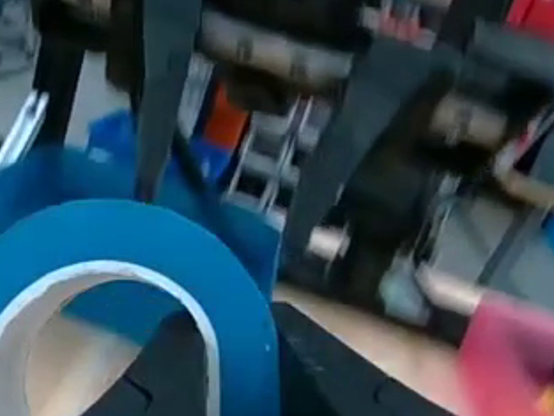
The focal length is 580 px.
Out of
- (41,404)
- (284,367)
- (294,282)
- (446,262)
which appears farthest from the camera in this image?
(446,262)

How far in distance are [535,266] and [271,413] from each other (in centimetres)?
393.6

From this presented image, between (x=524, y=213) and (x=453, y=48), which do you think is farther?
(x=524, y=213)

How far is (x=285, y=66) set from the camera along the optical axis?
0.670 ft

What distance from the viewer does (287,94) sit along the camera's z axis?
0.214m

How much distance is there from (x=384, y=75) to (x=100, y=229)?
121mm

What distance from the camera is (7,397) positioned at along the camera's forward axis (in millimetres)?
98

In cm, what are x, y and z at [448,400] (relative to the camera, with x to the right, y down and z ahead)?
(14.9, 17.2, 53.4)

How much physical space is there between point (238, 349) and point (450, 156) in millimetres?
154

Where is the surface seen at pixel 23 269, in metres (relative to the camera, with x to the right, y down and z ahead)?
(-0.043, 0.011, 0.092)

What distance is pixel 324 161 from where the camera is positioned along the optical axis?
0.591 feet

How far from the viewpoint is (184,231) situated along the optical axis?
9.8cm

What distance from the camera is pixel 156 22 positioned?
0.583 feet

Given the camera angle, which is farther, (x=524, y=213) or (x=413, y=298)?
(x=524, y=213)

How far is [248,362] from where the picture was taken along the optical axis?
9.2cm

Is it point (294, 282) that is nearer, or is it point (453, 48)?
point (453, 48)

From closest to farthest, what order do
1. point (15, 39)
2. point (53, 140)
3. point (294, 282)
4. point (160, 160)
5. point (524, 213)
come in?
point (160, 160) < point (53, 140) < point (294, 282) < point (524, 213) < point (15, 39)

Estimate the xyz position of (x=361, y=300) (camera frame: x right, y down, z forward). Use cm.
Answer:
(8.6, 9.7, 62.0)

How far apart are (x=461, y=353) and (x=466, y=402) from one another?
6.3cm

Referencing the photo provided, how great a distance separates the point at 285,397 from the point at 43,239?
4.8 cm

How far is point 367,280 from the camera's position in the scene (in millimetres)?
616

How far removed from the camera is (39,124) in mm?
544

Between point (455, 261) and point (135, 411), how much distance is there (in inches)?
129.33
